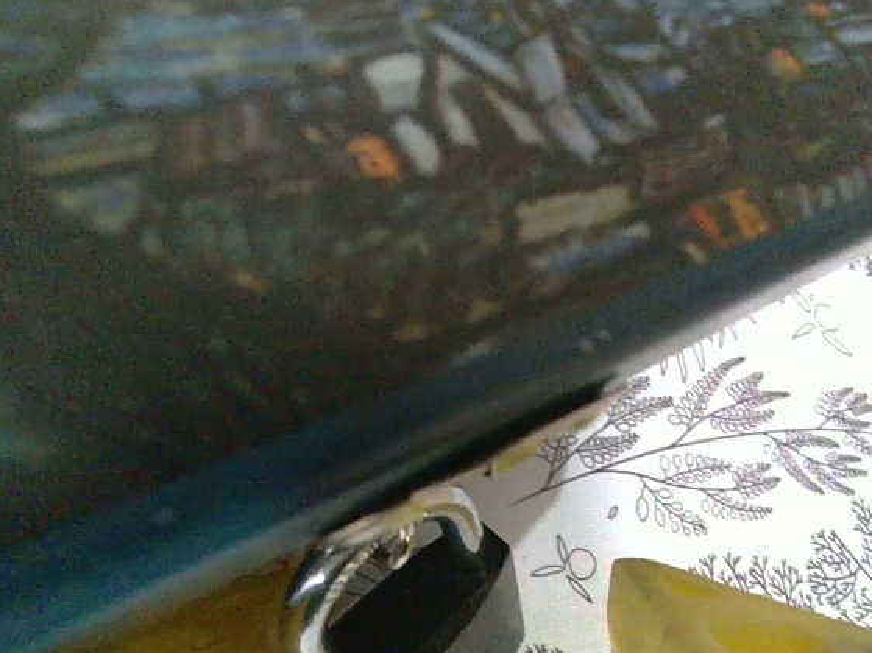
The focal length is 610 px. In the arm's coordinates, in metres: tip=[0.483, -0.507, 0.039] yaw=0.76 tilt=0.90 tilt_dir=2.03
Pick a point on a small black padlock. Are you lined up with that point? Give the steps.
Small black padlock: pixel (409, 636)
Spot straight below the gripper: (464, 594)
Error right in the picture ≈ -0.012 m
Error up in the picture ≈ -0.005 m
Picture right, in the arm's axes = (cos(yaw), sin(yaw)) = (cos(0.76), sin(0.76)) = (0.725, 0.689)
Picture up, in the arm's axes = (-sin(yaw), cos(yaw)) = (-0.689, 0.725)
Move = error right · picture right + error up · picture up = -0.012 · (0.725, 0.689) + (-0.005) · (-0.689, 0.725) = (-0.005, -0.012) m
New position = tip + move = (0.483, -0.507) + (-0.005, -0.012) = (0.478, -0.519) m
Distance to move = √((-0.005)² + (-0.012)²) = 0.013 m
Lined up (within 0.02 m)? 0.013 < 0.02, so yes
